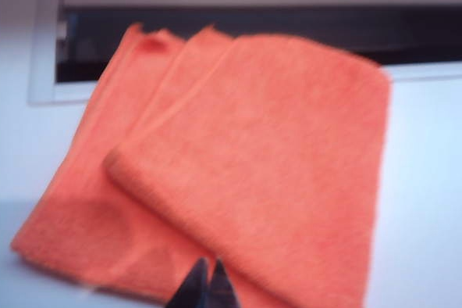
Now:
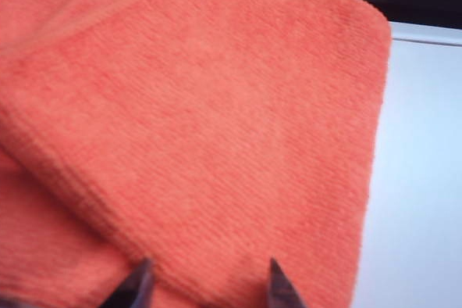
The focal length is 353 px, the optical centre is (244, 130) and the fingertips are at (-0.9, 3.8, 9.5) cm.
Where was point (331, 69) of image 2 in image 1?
[343, 119]
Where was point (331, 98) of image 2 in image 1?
[345, 142]
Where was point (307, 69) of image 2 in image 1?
[325, 121]
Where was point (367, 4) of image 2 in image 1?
[371, 62]
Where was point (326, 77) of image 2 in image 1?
[340, 125]
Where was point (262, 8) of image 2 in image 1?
[288, 78]
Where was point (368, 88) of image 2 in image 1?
[374, 131]
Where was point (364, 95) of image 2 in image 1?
[371, 137]
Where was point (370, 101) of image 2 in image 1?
[376, 141]
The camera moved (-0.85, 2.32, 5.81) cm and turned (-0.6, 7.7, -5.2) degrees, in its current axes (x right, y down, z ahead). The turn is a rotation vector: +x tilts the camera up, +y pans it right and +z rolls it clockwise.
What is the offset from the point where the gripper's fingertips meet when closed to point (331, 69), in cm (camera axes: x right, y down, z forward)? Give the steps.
Match in image 1: (343, 119)
Lens distortion: small
Without the rotation = (343, 119) rotated by (0.6, -7.7, 5.2) degrees = (294, 122)
Disparity in y = 122 - 69 = 53 px
Pixels from centre = 122 - 130 = -8 px
Depth = (focal length · move down - pixels from centre · move ahead) / disparity = (353 · 2.32 - (-8) · 5.81) / 53 = (818.96 - (-46.48)) / 53 = 865.44 / 53 = 16.3 cm
Right of the camera = (x - centre x) · depth / focal length = (331 - 244) · 16.3 / 353 = 4.0 cm
Down from the camera = (y - centre y) · depth / focal length = (69 - 130) · 16.3 / 353 = -2.8 cm
Offset = (right, down, depth) - fingertips = (4.0, -2.8, 16.3) - (-0.9, 3.8, 9.5) = (4.9, -6.6, 6.8) cm
Between the fingers? no
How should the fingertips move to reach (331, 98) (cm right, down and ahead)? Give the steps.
Match in image 1: (345, 142)
Lens distortion: small
Without the rotation = (345, 142) rotated by (0.6, -7.7, 5.2) degrees = (294, 145)
Disparity in y = 145 - 98 = 47 px
Pixels from centre = 145 - 130 = 15 px
Depth = (focal length · move down - pixels from centre · move ahead) / disparity = (353 · 2.32 - 15 · 5.81) / 47 = (818.96 - 87.15) / 47 = 731.81 / 47 = 15.6 cm
Right of the camera = (x - centre x) · depth / focal length = (331 - 244) · 15.6 / 353 = 3.8 cm
Down from the camera = (y - centre y) · depth / focal length = (98 - 130) · 15.6 / 353 = -1.4 cm
Offset = (right, down, depth) - fingertips = (3.8, -1.4, 15.6) - (-0.9, 3.8, 9.5) = (4.7, -5.2, 6.1) cm
Between the fingers? no
